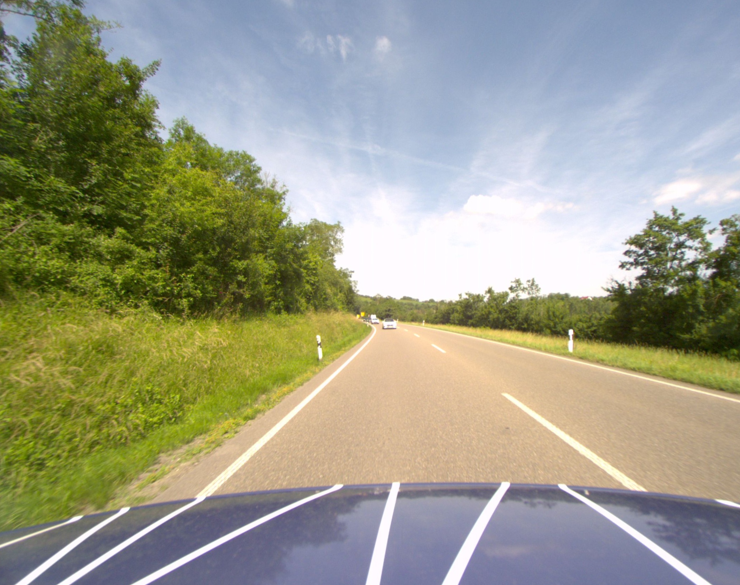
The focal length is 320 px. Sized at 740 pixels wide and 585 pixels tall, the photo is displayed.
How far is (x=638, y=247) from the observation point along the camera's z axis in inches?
1018

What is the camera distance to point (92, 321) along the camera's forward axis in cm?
782

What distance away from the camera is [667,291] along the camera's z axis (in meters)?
26.3

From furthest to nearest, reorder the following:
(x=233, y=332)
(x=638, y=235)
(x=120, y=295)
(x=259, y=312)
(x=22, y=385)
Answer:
(x=638, y=235), (x=259, y=312), (x=233, y=332), (x=120, y=295), (x=22, y=385)

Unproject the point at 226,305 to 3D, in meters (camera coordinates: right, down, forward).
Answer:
(-5.64, 0.59, 13.46)

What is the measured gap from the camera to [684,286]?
73.6ft

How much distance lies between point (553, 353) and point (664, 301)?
2162cm

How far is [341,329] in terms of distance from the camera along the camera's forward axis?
2648cm

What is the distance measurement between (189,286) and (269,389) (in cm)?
523

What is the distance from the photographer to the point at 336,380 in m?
8.76

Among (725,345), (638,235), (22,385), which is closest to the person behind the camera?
(22,385)

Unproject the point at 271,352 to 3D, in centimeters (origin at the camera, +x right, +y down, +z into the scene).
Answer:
(-361, 226, 1227)

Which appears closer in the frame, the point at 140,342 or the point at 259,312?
the point at 140,342

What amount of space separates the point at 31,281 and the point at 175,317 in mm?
3576

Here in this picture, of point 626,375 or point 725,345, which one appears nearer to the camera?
point 626,375

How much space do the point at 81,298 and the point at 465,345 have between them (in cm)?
1608

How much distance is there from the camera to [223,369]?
28.3ft

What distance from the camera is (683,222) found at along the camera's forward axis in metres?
23.8

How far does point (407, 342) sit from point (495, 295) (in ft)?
150

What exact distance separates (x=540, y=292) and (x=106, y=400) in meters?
59.8

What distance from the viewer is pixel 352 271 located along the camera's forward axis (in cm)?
6622

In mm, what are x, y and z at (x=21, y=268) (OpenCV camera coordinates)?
(-6767, -414, 7023)

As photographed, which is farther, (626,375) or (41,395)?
(626,375)
